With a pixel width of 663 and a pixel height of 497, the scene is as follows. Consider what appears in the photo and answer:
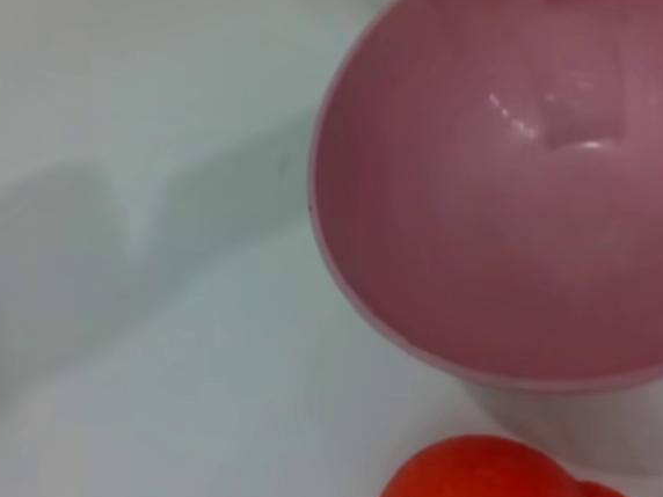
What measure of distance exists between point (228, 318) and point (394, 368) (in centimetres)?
7.8

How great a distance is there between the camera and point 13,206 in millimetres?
377

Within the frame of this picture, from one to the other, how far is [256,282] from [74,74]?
0.203 metres

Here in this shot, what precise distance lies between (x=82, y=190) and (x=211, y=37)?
123 millimetres

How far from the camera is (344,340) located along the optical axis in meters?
0.295

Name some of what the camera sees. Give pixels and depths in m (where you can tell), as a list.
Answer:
- bowl (519, 198): 0.265 m
- orange (479, 491)

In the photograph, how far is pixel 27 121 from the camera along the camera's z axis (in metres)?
0.414

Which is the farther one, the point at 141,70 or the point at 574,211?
the point at 141,70

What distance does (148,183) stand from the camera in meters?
0.367

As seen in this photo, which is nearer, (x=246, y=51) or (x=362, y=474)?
(x=362, y=474)

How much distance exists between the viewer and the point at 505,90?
0.263 meters

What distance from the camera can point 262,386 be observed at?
0.291 meters

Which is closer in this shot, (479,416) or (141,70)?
(479,416)

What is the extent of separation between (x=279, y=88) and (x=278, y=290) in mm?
129

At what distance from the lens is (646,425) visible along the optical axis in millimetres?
252

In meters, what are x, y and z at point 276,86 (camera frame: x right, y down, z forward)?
(-0.030, -0.089, 0.388)

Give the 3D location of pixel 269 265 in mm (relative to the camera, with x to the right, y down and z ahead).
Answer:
(-28, 8, 321)

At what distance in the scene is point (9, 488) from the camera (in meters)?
0.290
